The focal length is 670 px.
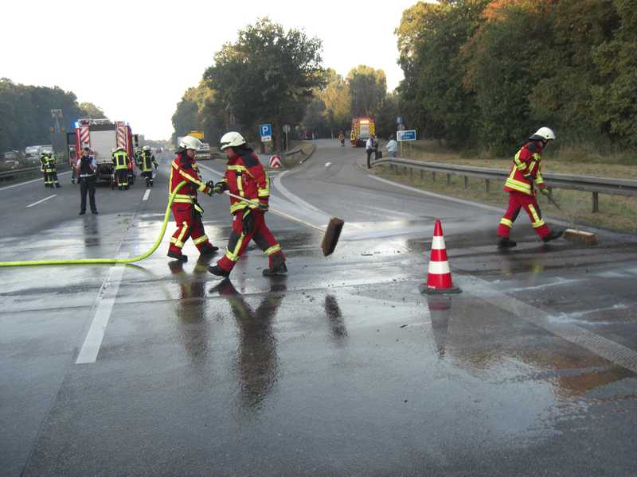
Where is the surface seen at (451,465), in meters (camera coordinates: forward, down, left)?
(3.40, 1.15, -0.67)

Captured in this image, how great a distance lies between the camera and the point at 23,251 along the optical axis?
457 inches

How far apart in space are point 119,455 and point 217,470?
60cm

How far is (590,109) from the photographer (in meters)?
33.7

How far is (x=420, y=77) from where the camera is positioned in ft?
185

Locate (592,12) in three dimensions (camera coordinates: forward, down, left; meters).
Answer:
(33.72, -11.39, -13.79)

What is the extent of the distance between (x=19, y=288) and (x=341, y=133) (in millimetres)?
73059

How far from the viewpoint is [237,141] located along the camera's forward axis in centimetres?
827

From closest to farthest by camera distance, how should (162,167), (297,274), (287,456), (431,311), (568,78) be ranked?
1. (287,456)
2. (431,311)
3. (297,274)
4. (568,78)
5. (162,167)

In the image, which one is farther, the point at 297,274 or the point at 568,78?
the point at 568,78

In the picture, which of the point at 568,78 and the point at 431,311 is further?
the point at 568,78

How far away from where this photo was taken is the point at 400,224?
1310 centimetres

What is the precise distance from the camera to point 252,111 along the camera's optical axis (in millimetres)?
65438

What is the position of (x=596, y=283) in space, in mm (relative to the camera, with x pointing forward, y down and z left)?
(7348, 493, -3048)

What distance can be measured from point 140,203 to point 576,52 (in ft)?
89.4

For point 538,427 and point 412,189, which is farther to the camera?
point 412,189

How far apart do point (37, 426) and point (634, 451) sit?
11.1 ft

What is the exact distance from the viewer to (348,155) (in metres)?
56.7

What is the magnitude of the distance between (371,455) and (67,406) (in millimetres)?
2066

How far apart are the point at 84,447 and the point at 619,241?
8.71 meters

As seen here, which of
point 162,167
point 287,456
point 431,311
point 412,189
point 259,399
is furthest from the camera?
point 162,167

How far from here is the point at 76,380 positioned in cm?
484

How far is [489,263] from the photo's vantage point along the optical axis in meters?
8.76
